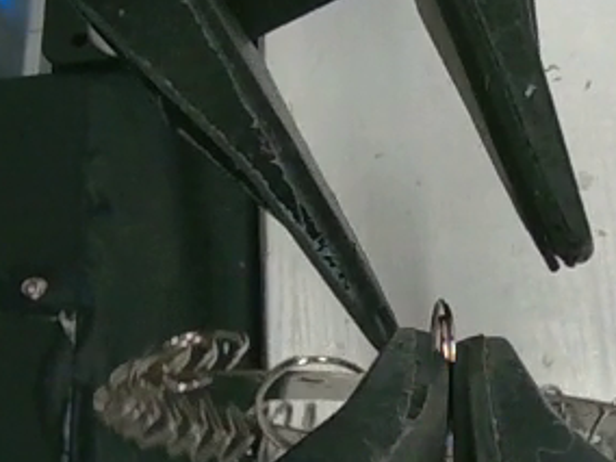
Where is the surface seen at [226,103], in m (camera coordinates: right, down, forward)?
(-0.012, -0.020, 0.150)

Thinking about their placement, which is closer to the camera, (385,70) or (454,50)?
(454,50)

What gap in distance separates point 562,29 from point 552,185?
222mm

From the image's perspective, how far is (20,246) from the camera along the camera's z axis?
1.172 ft

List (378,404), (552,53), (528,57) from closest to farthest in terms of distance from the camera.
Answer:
(378,404) → (528,57) → (552,53)

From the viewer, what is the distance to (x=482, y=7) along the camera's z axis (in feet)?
0.47

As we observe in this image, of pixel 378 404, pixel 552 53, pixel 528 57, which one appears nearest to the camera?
pixel 378 404

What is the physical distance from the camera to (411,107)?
0.35m

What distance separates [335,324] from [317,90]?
0.09 metres

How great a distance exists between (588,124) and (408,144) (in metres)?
0.07

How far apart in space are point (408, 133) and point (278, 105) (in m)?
0.20

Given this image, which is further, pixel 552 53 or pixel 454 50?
pixel 552 53

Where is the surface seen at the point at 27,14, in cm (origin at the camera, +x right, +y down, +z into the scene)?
(-10.9, -8.6, 40.0)

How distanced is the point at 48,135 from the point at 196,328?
0.321 feet

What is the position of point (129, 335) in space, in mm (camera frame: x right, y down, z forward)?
(-59, 36, 338)

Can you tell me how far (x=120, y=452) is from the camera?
1.061ft

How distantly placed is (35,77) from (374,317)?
0.26m

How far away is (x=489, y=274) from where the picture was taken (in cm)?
32.3

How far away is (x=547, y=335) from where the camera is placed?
31.1cm

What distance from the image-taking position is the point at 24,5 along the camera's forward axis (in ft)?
1.31

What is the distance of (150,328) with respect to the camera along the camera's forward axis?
338mm

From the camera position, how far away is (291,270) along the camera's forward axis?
0.34m
